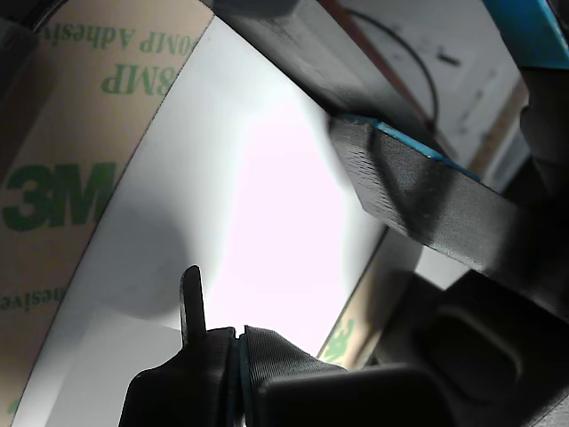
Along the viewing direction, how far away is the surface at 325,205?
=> 16.1 cm
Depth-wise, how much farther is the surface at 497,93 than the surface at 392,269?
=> 153.0 cm
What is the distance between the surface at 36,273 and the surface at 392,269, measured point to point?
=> 12.8 cm
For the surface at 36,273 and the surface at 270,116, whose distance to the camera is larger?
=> The surface at 270,116
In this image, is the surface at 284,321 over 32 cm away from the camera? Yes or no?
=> No
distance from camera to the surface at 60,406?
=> 12.1 cm
